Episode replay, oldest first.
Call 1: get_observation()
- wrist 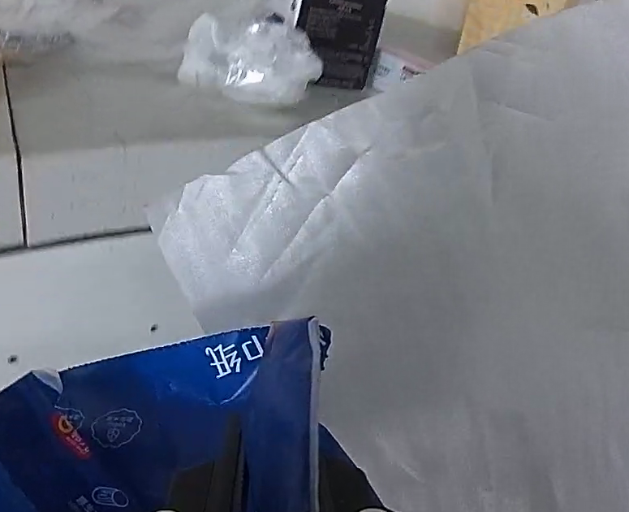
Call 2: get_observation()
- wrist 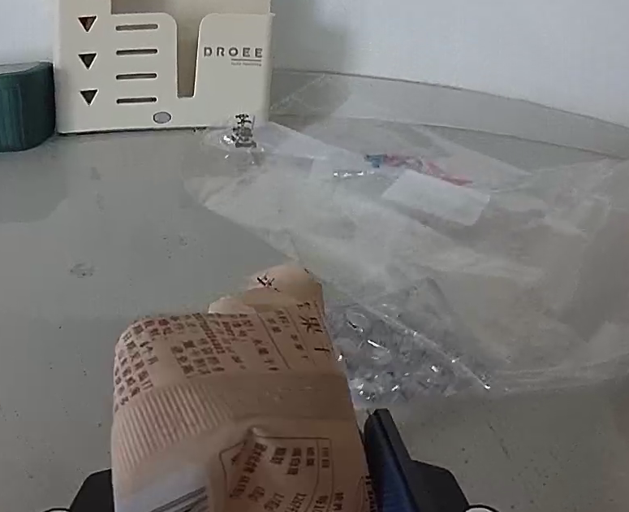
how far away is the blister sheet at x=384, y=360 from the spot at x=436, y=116 47.9cm
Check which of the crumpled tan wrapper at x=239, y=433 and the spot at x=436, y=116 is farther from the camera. The spot at x=436, y=116
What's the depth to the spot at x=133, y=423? 8.0cm
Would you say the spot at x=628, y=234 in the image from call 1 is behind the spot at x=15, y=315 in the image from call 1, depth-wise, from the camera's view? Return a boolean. False
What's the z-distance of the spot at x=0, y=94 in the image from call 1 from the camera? 25.2cm
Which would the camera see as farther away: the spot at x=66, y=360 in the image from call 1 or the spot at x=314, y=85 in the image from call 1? The spot at x=314, y=85 in the image from call 1
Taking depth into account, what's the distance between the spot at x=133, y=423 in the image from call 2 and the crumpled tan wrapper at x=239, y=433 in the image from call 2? 1.9cm
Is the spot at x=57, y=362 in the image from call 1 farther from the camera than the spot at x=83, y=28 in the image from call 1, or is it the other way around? The spot at x=83, y=28 in the image from call 1
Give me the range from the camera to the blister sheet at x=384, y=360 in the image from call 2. 22.0cm
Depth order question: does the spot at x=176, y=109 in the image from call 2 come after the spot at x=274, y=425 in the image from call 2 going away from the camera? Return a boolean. True
